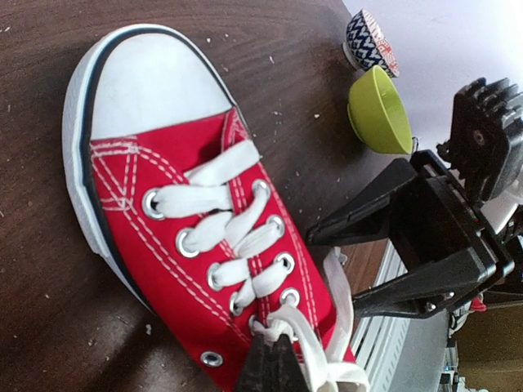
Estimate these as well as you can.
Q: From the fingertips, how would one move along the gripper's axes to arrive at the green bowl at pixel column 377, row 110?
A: Estimate: 4.3 in right, 2.7 in up and 8.3 in forward.
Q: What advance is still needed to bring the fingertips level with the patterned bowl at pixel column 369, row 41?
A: I'd say 11.7 in.
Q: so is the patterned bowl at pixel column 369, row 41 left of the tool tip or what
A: no
